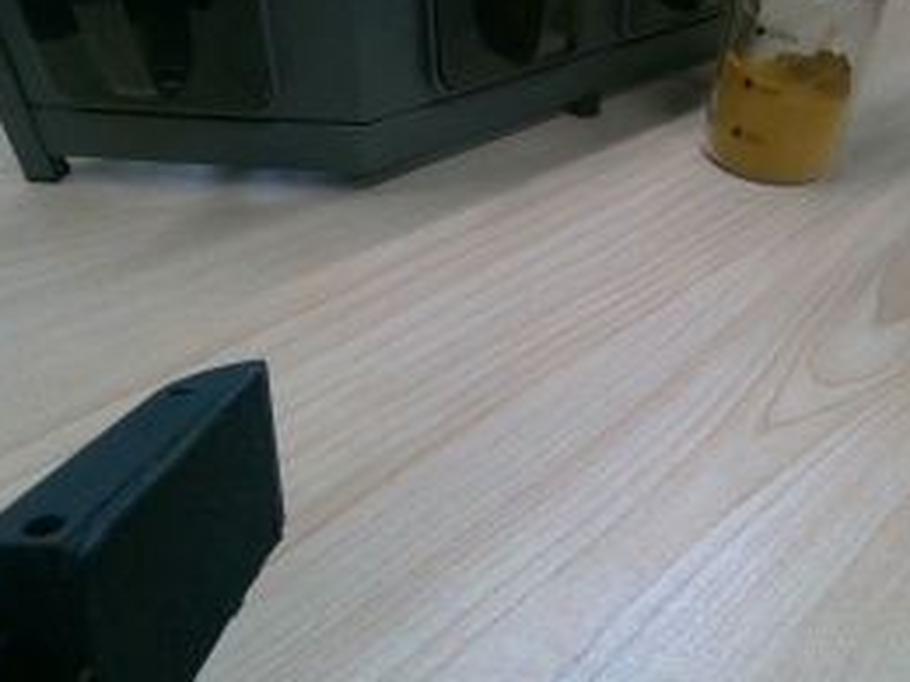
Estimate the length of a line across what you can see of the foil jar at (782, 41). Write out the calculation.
Physical size ≈ 5.6 cm
Edges: (728, 27), (864, 63)
Apparent size = √((864 − 728)² + (63 − 27)²) = 141 px
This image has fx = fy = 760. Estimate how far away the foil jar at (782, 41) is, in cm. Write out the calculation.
Depth = focal length × physical size / apparent size = 760 × 5.6 / 141 = 30.2 cm
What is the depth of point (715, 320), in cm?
25.5
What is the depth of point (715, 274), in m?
0.276
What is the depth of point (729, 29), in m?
0.316
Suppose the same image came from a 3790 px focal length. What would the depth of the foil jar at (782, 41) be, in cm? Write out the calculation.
Depth = focal length × physical size / apparent size = 3790 × 5.6 / 141 = 150.5 cm
